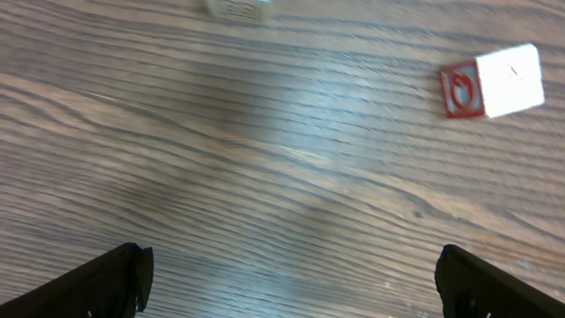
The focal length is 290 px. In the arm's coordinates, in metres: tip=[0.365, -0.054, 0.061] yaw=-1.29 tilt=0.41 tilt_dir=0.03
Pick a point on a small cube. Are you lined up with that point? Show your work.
Small cube: at (491, 85)
Spot straight below the gripper: (269, 212)
Gap right in the image ≈ 0.105 m
Gap up in the image ≈ 0.069 m
Image right, in the arm's axes = (cos(yaw), sin(yaw)) = (cos(-1.29), sin(-1.29)) = (0.277, -0.961)
Image up, in the arm's axes = (-sin(yaw), cos(yaw)) = (0.961, 0.277)
Move = gap right * image right + gap up * image up = 0.105 * (0.277, -0.961) + 0.069 * (0.961, 0.277) = (0.095, -0.082) m
Goal = tip + move = (0.365, -0.054) + (0.095, -0.082) = (0.460, -0.136) m
Length of the move = sqrt(0.095^2 + (-0.082)^2) = 0.125 m
Lined up (within 0.02 m)? 0.125 >= 0.02, so no
